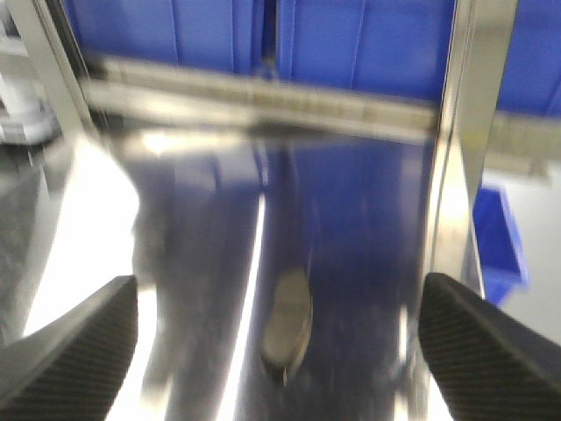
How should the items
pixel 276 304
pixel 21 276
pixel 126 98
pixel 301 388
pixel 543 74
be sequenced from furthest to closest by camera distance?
pixel 126 98 > pixel 543 74 > pixel 21 276 > pixel 276 304 > pixel 301 388

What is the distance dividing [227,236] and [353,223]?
0.465ft

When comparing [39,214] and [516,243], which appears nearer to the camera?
[39,214]

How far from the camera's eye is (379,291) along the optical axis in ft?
1.325

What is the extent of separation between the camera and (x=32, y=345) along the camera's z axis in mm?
81

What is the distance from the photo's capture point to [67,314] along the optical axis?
95 mm

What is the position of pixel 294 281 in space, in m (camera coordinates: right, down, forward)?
(0.015, 0.082, 0.417)

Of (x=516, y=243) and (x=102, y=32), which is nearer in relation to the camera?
(x=102, y=32)

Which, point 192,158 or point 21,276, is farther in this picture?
point 192,158

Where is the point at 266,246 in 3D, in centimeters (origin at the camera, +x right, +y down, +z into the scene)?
(-1.3, 5.3, 46.7)

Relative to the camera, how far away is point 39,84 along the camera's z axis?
2.618 feet

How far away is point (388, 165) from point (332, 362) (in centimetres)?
29.7

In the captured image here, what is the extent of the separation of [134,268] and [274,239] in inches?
5.91

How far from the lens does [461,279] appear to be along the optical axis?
0.407m

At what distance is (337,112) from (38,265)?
17.82 inches

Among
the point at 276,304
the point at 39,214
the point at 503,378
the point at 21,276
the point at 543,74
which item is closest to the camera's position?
the point at 503,378

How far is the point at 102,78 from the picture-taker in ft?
2.410

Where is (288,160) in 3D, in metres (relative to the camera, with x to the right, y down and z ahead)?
(0.013, -0.051, 0.602)

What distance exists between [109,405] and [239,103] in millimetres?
622

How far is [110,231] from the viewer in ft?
1.658

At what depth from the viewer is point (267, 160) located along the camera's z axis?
0.605 metres

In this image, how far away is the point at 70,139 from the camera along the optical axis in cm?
70.0
